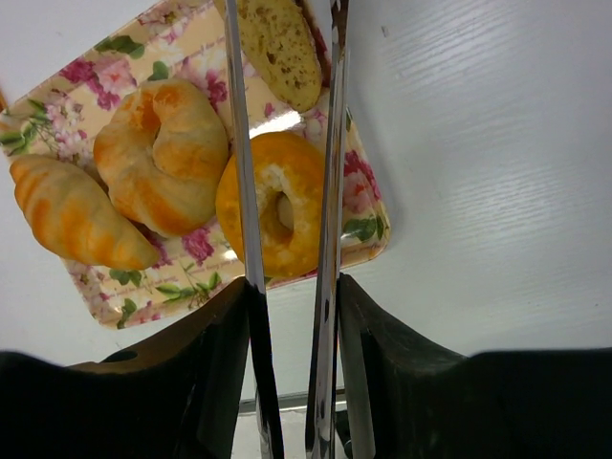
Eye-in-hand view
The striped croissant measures 5.8 centimetres across.
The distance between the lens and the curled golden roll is 24.4 centimetres.
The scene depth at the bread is 21.6 centimetres.
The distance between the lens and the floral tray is 26.0 centimetres.
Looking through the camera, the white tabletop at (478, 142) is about 23.2 centimetres away.
